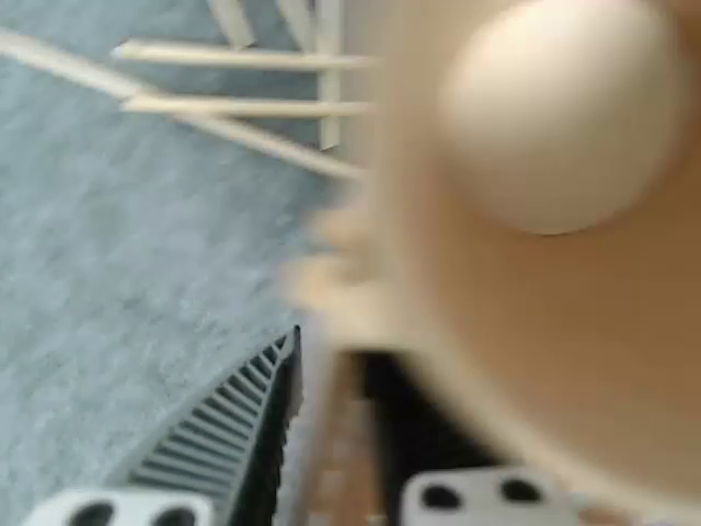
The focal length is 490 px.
[request] Distance of the spot at pixel (156,496) from the lens, in metres?
[reply] 0.072 m or so.
[request] Report the depth value at the spot at pixel (13,495). [metres]
[reply] It's about 0.268 m away.
[request] camera to the spot at pixel (320,182) longer than camera to the spot at pixel (186,498)? (Y/N)
[reply] Y
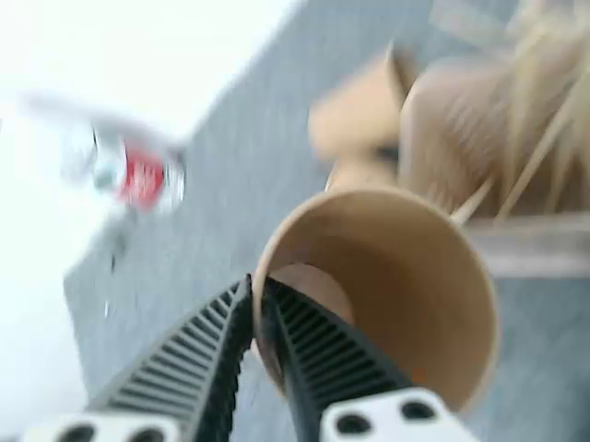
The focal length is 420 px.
[request] Distance of the paper cup at (406,277) from the lens, in metres?
[reply] 0.170 m or so.
[request] Report the depth value at the spot at pixel (450,400). [metres]
[reply] It's about 0.131 m away.
[request] camera to the spot at pixel (192,375) longer than camera to the spot at pixel (187,103)? (Y/N)
[reply] N
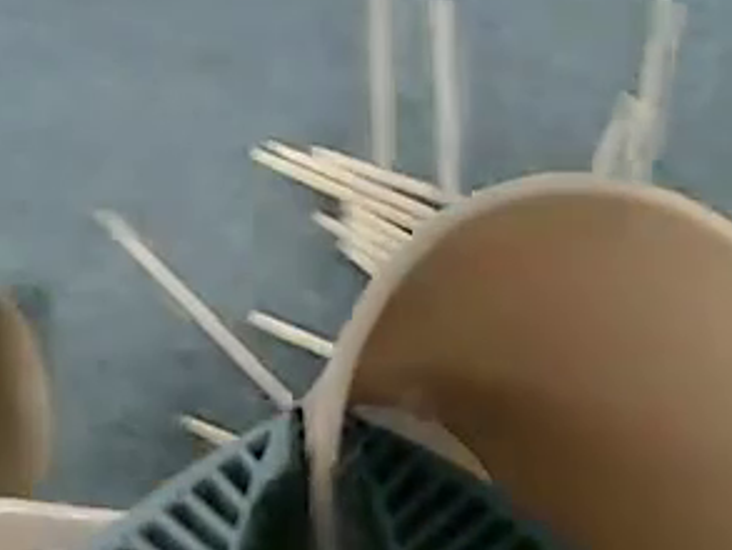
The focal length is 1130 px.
[request] Distance of the spot at pixel (8,461) from the lens, in metres?
[reply] 0.441 m or so.
[request] Report the depth value at the spot at pixel (463,508). [metres]
[reply] It's about 0.108 m away.
[request] camera to the spot at pixel (725,236) longer than camera to the spot at pixel (46,61)? (Y/N)
[reply] N
